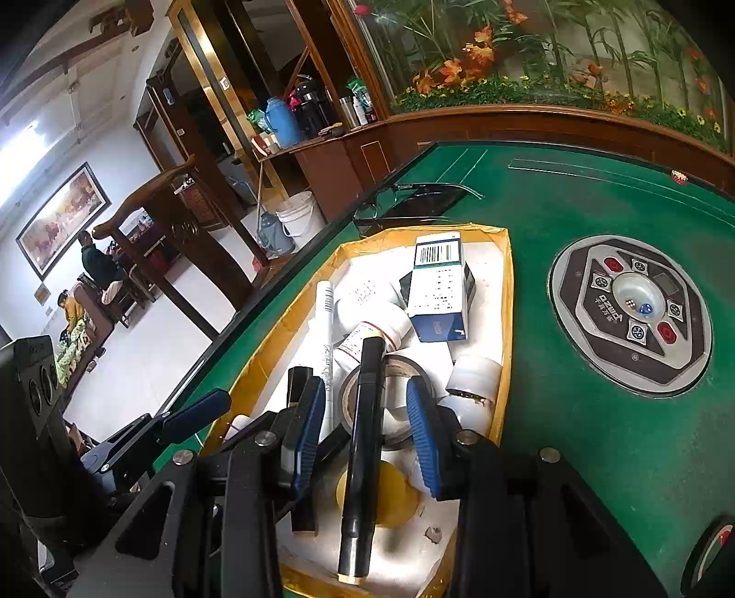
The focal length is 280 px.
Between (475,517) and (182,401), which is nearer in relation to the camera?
(475,517)

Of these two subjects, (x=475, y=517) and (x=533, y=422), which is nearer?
(x=475, y=517)

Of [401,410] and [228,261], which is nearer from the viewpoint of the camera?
[401,410]

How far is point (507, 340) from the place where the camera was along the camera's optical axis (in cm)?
14.6

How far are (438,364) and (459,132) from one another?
4.106 ft

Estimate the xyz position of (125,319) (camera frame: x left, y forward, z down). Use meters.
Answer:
(3.117, 2.671, 0.128)

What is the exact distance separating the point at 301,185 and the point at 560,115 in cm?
177.9

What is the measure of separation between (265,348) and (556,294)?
0.258 meters

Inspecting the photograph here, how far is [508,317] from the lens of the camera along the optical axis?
6.20 inches

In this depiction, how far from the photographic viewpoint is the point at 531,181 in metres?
0.343

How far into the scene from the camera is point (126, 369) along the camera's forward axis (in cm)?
191.5

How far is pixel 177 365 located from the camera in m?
1.633

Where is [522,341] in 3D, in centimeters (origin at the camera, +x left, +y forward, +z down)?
(-12.0, 19.3, 2.4)

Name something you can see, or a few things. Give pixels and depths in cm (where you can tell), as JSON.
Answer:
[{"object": "round control panel", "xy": [634, 313]}, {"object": "tape roll", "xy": [400, 364], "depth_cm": 16.9}, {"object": "black pen", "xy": [363, 433], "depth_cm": 13.4}, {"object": "blue-and-white box", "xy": [439, 285], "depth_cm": 17.6}, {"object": "long white tube", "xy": [326, 318], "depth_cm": 21.8}]

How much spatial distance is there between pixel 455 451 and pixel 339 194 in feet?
5.493

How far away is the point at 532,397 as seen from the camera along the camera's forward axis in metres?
0.161

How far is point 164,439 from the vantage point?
0.417 feet

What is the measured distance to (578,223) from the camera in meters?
0.252
